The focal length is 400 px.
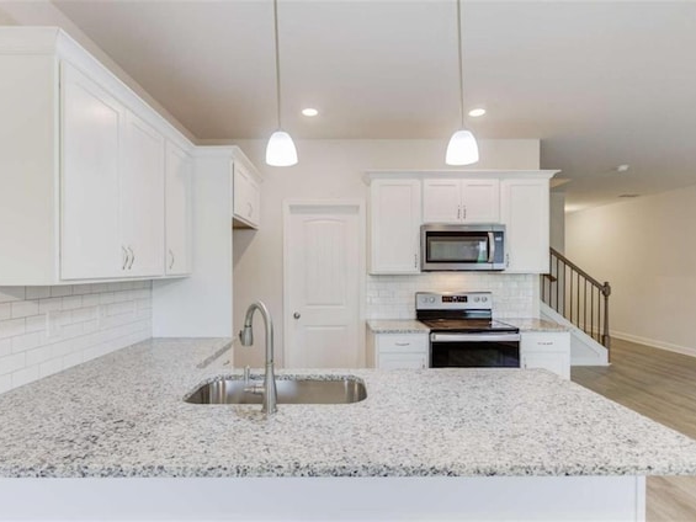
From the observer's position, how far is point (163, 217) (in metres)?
2.37

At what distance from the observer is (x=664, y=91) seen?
304 centimetres

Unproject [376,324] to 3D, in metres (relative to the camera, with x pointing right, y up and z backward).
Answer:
(0.26, -0.58, -3.71)

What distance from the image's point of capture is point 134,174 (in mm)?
2022

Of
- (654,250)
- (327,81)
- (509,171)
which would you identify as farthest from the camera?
(654,250)

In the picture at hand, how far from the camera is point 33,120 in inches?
57.2

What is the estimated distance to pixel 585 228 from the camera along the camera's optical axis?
8.98 metres

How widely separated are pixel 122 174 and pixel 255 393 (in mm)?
1208

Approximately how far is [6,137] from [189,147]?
135 cm

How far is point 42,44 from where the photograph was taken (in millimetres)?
1444

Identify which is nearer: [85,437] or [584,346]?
[85,437]

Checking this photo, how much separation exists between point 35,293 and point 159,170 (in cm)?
92

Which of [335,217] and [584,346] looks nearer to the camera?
[335,217]

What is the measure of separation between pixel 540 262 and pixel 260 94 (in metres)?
2.86

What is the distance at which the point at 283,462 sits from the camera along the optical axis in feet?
3.42

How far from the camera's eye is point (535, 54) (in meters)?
2.50

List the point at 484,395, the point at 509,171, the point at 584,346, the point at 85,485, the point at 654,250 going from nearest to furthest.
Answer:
1. the point at 85,485
2. the point at 484,395
3. the point at 509,171
4. the point at 584,346
5. the point at 654,250

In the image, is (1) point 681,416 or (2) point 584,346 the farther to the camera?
(2) point 584,346

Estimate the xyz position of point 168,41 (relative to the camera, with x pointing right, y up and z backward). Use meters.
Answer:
(-1.04, 1.27, -2.31)

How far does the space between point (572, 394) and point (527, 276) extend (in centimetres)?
269

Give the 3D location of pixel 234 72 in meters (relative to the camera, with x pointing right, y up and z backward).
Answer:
(-0.76, 1.26, -2.68)

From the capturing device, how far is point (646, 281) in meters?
7.13

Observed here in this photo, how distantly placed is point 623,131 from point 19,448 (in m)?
4.80
